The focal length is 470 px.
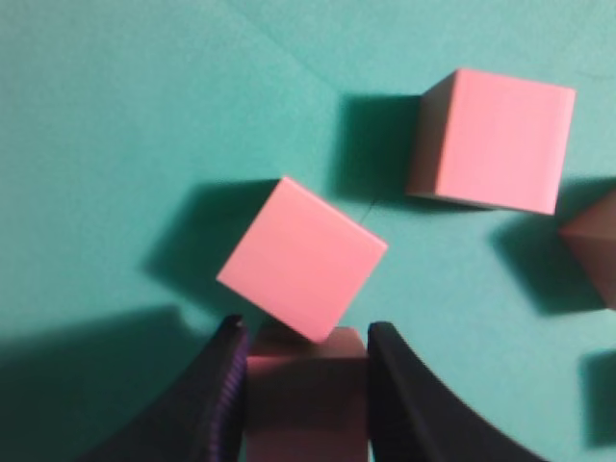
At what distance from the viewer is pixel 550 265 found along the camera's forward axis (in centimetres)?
14.6

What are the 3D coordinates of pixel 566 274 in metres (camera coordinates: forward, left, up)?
(0.147, -0.079, -0.019)

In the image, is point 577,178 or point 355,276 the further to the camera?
point 577,178

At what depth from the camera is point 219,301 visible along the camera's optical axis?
14.1cm

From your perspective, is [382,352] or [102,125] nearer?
[382,352]

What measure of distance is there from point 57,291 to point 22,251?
15mm

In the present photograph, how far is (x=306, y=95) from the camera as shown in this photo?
5.52 inches

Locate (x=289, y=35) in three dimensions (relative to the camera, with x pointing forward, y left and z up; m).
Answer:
(0.139, 0.006, 0.052)

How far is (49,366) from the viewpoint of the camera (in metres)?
0.14

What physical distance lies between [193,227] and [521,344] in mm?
106

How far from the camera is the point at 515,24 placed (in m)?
0.14

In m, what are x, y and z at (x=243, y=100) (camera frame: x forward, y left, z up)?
(0.139, 0.019, 0.033)

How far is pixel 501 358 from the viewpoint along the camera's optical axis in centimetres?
14.7

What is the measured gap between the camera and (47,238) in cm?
13.7

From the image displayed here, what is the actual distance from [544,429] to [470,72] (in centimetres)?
7.8

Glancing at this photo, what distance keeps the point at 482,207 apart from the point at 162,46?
0.345 feet

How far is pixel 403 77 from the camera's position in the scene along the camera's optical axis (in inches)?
5.56

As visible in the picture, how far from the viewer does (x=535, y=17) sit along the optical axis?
14.2 cm

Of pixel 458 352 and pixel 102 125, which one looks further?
pixel 102 125

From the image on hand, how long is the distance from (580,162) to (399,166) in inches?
2.18

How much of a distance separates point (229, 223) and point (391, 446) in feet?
0.25
